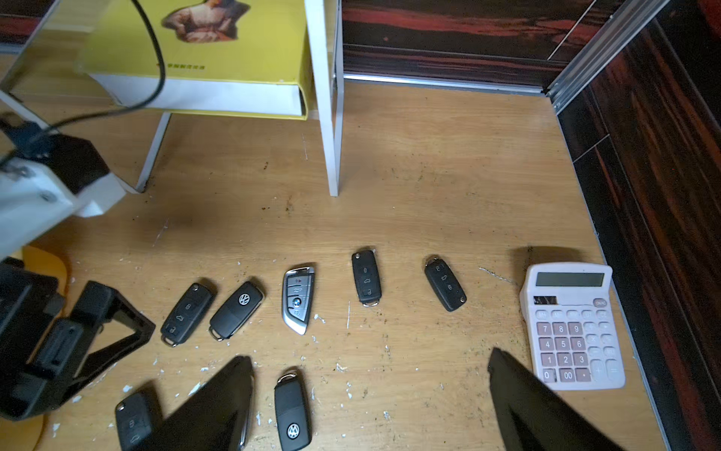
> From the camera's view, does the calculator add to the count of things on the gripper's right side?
yes
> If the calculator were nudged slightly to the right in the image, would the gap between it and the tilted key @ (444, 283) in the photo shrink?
no
